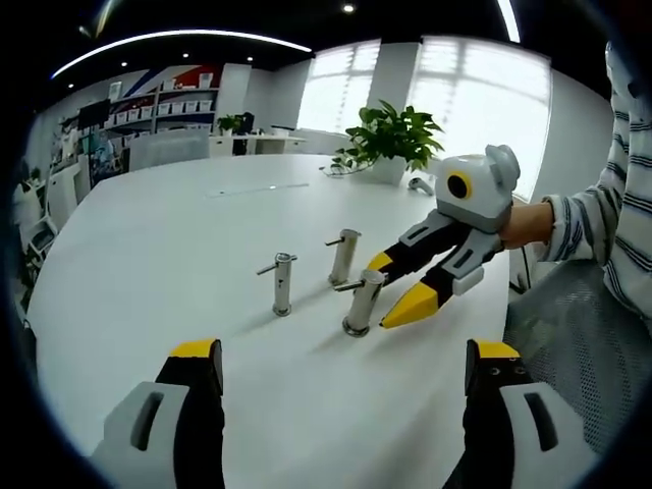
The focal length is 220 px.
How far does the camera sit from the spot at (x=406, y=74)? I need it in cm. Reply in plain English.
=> In this image, the depth of the spot at (x=406, y=74) is roughly 198.5 cm.
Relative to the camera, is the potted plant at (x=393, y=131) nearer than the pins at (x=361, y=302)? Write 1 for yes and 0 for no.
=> 0
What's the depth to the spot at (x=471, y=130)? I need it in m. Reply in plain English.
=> Relative to the camera, the spot at (x=471, y=130) sits at a depth of 1.780 m.
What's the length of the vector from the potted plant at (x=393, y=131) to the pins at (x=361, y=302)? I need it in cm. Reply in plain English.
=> The estimated distance from the pins at (x=361, y=302) to the potted plant at (x=393, y=131) is 74.8 cm.
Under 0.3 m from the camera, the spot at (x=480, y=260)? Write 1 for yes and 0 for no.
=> 1
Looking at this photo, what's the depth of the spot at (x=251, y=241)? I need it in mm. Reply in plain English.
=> In camera coordinates, the spot at (x=251, y=241) has a depth of 294 mm.
